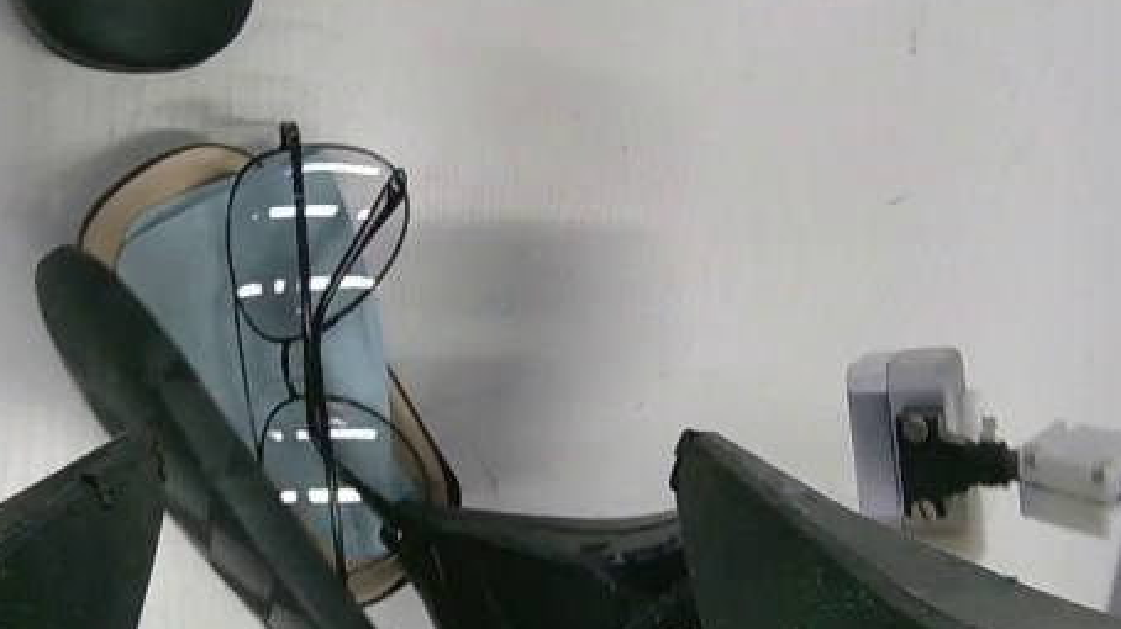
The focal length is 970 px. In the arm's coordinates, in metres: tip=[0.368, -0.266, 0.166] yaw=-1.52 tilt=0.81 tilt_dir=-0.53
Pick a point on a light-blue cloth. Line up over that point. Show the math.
Light-blue cloth: at (171, 262)
Spot straight below the gripper: (160, 291)
Gap right in the picture ≈ 0.003 m
Gap up in the picture ≈ 0.008 m
Picture right, in the arm's axes = (cos(yaw), sin(yaw)) = (cos(-1.52), sin(-1.52)) = (0.051, -0.999)
Picture up, in the arm's axes = (-sin(yaw), cos(yaw)) = (0.999, 0.051)
Move = gap right × picture right + gap up × picture up = 0.003 × (0.051, -0.999) + 0.008 × (0.999, 0.051) = (0.008, -0.003) m
Target = tip + move = (0.368, -0.266) + (0.008, -0.003) = (0.376, -0.269) m
Distance to move = √(0.008² + (-0.003)²) = 0.009 m
Lined up to begin with (within 0.02 m)? 0.009 < 0.02, so yes
